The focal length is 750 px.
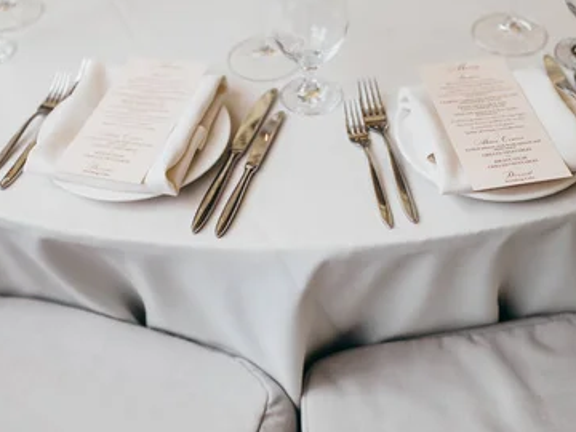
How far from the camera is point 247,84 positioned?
967 mm

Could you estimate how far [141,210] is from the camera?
812mm

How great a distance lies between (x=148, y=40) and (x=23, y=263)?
353mm

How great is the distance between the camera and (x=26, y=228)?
812 millimetres

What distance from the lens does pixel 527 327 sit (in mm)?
973

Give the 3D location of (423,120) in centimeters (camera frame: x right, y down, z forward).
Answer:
(15, -11, 86)

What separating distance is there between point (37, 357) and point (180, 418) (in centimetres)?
22

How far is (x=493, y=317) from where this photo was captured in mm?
961

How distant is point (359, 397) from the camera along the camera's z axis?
904 mm

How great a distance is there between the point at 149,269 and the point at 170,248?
0.25 ft

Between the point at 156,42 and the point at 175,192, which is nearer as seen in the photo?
the point at 175,192

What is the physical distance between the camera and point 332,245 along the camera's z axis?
29.9 inches

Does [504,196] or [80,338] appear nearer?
[504,196]

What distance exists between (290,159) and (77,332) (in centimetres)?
38

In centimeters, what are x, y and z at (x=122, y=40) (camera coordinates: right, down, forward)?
(-23, -25, 105)

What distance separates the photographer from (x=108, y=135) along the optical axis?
0.87 meters

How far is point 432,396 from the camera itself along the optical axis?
0.90 m

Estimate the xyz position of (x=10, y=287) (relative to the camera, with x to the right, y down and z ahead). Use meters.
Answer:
(-0.39, 0.10, 1.04)

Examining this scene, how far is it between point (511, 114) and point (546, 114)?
0.04 meters

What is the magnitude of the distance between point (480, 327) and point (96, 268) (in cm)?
50
